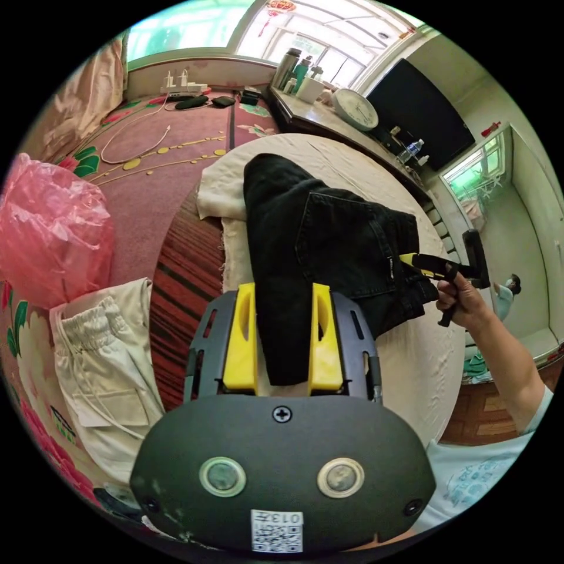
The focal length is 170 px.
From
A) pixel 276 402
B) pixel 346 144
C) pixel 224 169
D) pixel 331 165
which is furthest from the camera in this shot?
pixel 346 144

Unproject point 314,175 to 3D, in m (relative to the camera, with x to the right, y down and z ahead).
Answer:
(0.079, -0.296, 0.377)

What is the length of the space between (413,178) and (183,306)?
167.7 cm

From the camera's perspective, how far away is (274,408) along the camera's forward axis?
4.8cm

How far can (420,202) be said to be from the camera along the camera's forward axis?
121.6 cm

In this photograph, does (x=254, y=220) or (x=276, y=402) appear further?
(x=254, y=220)

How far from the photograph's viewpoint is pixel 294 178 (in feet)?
0.703

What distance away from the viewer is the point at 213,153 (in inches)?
15.13

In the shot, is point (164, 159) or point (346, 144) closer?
point (164, 159)

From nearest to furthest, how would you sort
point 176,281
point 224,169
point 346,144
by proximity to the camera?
point 176,281 → point 224,169 → point 346,144

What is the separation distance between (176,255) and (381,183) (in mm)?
803

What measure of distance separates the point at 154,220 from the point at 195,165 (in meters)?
0.209

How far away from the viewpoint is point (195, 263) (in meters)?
0.209

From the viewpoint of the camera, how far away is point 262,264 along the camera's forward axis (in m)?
0.195

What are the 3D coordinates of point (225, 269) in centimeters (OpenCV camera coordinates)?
(-8.2, -2.4, 22.2)

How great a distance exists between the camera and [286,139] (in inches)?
15.89

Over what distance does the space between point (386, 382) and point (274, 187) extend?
41.8cm

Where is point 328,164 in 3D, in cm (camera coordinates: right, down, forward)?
(14.1, -39.3, 43.3)

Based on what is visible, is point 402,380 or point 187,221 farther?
point 402,380

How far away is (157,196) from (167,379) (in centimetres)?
39.2

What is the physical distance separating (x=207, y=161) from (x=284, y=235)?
0.414m

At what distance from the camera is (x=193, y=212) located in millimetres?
226

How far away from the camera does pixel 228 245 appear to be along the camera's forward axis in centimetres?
23.2
